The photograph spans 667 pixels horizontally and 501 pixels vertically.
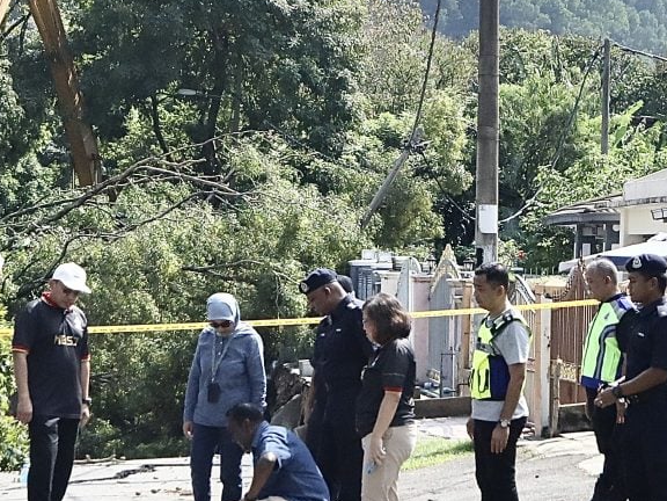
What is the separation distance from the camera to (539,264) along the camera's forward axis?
243 ft

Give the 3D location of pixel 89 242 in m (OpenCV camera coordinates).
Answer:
(-3.71, -0.11, 40.01)

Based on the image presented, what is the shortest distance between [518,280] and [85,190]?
663 inches

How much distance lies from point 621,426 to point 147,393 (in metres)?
26.6

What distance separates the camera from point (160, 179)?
43694mm

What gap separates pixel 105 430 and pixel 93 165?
16.7 metres

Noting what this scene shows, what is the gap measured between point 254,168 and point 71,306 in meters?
29.1

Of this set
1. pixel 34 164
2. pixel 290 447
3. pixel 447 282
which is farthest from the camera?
pixel 34 164

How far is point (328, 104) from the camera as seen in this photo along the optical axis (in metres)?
63.1

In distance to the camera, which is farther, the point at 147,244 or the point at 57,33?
the point at 57,33

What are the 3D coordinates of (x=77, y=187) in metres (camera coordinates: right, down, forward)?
(-5.58, -1.37, 57.19)

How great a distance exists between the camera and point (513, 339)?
1503 cm

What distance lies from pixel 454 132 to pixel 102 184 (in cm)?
3425

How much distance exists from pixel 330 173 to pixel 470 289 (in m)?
26.9

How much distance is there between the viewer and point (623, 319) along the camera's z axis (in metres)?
16.8

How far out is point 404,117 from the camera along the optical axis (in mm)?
78212

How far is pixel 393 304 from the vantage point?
14864 mm

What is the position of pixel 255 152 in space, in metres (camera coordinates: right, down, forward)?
(-1.40, -1.75, 47.11)

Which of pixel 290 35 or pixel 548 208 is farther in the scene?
pixel 548 208

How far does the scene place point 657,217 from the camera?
143 ft

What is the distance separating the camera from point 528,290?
95.5ft

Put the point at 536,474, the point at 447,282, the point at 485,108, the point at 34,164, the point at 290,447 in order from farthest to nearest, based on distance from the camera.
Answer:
1. the point at 34,164
2. the point at 447,282
3. the point at 485,108
4. the point at 536,474
5. the point at 290,447
